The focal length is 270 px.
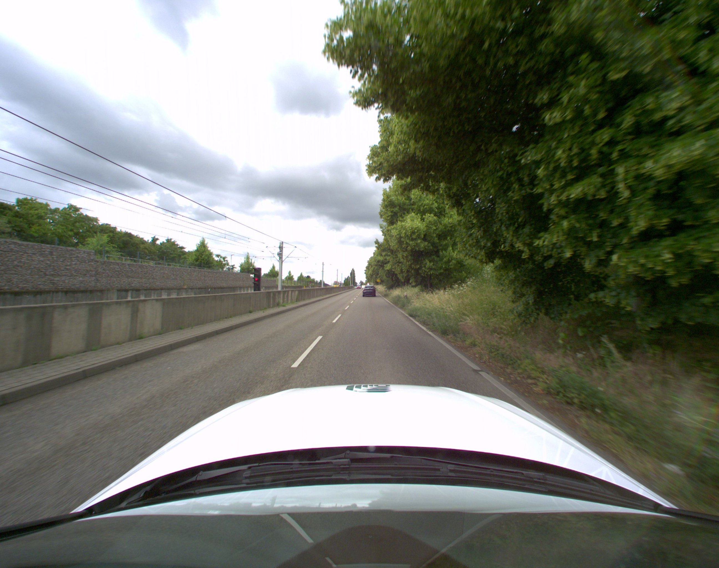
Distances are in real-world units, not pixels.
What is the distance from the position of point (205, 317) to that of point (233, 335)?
218cm

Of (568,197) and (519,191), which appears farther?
(519,191)

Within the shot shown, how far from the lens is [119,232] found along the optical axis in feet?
166

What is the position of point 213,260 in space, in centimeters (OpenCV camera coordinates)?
(-2184, -321, 3891)

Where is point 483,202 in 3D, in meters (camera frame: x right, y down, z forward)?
(2.32, -1.55, 5.27)

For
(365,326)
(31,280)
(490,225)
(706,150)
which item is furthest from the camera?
(31,280)

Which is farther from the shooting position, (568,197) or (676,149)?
(568,197)

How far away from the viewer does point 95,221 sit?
4260 centimetres

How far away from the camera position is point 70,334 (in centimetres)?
529

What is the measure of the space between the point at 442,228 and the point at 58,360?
1636 centimetres

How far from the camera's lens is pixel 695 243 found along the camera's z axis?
237cm

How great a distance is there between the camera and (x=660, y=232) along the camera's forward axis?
307 centimetres

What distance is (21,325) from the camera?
4.53 metres

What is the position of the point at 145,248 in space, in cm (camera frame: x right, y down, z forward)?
(-4280, -643, 5254)

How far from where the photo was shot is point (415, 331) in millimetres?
8822

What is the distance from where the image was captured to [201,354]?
6.12m

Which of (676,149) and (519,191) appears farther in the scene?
(519,191)

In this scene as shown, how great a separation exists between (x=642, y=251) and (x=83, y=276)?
2153 centimetres

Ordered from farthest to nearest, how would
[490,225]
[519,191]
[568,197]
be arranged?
[490,225] > [519,191] > [568,197]

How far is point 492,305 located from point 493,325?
2265 millimetres

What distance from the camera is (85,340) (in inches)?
219

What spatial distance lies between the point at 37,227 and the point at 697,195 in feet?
175

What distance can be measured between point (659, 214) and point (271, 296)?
16350 mm
